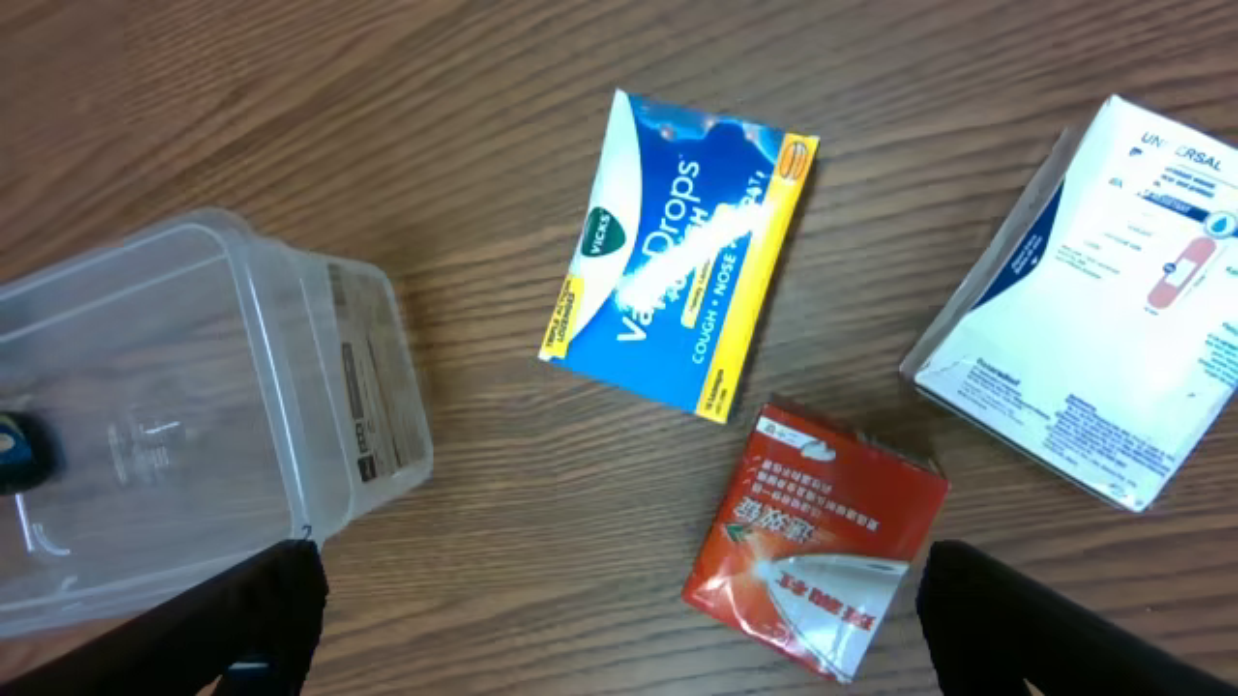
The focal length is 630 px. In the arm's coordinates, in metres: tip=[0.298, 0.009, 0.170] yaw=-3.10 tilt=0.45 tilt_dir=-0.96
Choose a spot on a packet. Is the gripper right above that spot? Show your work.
Packet: pixel (832, 503)
Going straight down, the gripper lands at: (714, 415)
Error right in the picture ≈ 0.045 m
Error up in the picture ≈ -0.030 m
Picture right, in the arm's axes = (cos(yaw), sin(yaw)) = (cos(-3.10), sin(-3.10)) = (-0.999, -0.042)
Picture up, in the arm's axes = (-sin(yaw), cos(yaw)) = (0.042, -0.999)
Move = error right * picture right + error up * picture up = 0.045 * (-0.999, -0.042) + (-0.030) * (0.042, -0.999) = (-0.046, 0.028) m
Goal = tip + move = (0.298, 0.009) + (-0.046, 0.028) = (0.252, 0.037) m
Distance to move = sqrt((-0.046)^2 + 0.028^2) = 0.054 m
Lined up (within 0.02 m)? 0.054 >= 0.02, so no
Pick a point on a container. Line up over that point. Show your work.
Container: pixel (207, 364)
Going straight down, the gripper lands at: (714, 415)
Error right in the picture ≈ -0.282 m
Error up in the picture ≈ 0.009 m
Picture right, in the arm's axes = (cos(yaw), sin(yaw)) = (cos(-3.10), sin(-3.10)) = (-0.999, -0.042)
Picture up, in the arm's axes = (-sin(yaw), cos(yaw)) = (0.042, -0.999)
Move = error right * picture right + error up * picture up = -0.282 * (-0.999, -0.042) + 0.009 * (0.042, -0.999) = (0.282, 0.003) m
Goal = tip + move = (0.298, 0.009) + (0.282, 0.003) = (0.580, 0.012) m
Distance to move = sqrt(0.282^2 + 0.003^2) = 0.282 m
Lined up before moving (within 0.02 m)? 0.282 >= 0.02, so no
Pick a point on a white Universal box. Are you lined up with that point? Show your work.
White Universal box: pixel (1076, 348)
Going straight down, the gripper lands at: (714, 415)
Error right in the picture ≈ 0.117 m
Error up in the picture ≈ 0.029 m
Picture right, in the arm's axes = (cos(yaw), sin(yaw)) = (cos(-3.10), sin(-3.10)) = (-0.999, -0.042)
Picture up, in the arm's axes = (-sin(yaw), cos(yaw)) = (0.042, -0.999)
Move = error right * picture right + error up * picture up = 0.117 * (-0.999, -0.042) + 0.029 * (0.042, -0.999) = (-0.116, -0.034) m
Goal = tip + move = (0.298, 0.009) + (-0.116, -0.034) = (0.182, -0.025) m
Distance to move = sqrt((-0.116)^2 + (-0.034)^2) = 0.121 m
Lined up (within 0.02 m)? 0.121 >= 0.02, so no
